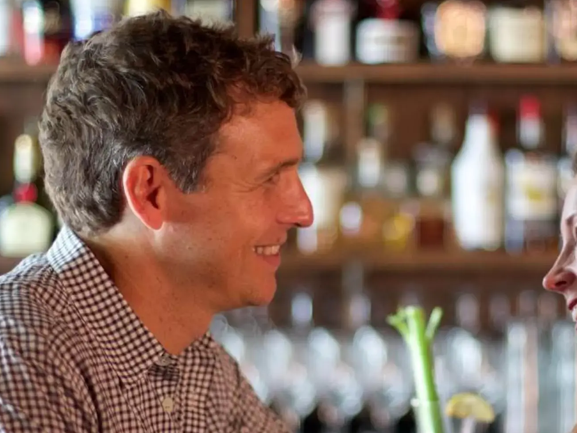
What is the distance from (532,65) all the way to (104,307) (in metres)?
2.10

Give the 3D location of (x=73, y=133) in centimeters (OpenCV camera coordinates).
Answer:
(-21, -8, 136)

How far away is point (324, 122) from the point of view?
3.37 m

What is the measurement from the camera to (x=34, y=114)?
3.61m

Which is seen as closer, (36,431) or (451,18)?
(36,431)

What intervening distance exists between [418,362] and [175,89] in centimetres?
52

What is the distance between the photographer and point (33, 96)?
362 cm

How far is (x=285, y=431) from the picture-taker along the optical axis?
4.90 ft

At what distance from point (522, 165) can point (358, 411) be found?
0.71 meters

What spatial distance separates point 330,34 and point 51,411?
2.25 metres

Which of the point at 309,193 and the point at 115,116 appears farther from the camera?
the point at 309,193

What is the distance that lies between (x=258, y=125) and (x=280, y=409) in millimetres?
2021

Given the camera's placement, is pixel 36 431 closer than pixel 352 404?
Yes

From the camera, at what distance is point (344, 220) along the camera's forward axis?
3.34 meters

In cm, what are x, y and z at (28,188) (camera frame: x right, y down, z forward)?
(-63, -7, 342)

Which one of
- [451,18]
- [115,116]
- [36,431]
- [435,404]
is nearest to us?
[36,431]

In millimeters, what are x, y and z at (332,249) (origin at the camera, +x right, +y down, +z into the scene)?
(105, 77, 3243)

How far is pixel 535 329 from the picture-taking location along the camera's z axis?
11.0 feet

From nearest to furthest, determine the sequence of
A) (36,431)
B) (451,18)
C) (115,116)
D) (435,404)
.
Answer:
1. (36,431)
2. (115,116)
3. (435,404)
4. (451,18)

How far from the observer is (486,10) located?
3347mm

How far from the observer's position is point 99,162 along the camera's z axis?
1.33 metres

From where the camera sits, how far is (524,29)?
3.24 m

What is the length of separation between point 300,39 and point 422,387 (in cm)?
185
